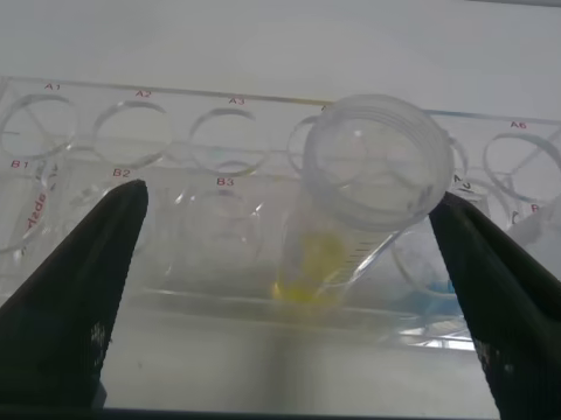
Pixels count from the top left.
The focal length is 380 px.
> what is distance of point 468,177 to the camera
Somewhere near 0.225 m.
> what is distance of point 496,194 to the camera
Somewhere near 0.221 m.
> what is distance of point 547,221 to the camera
Somewhere near 0.119 m.
> what is distance of point 486,350 to the camera
Somewhere near 0.090 m.
> what is distance of point 519,180 to the camera
Somewhere near 0.228 m.
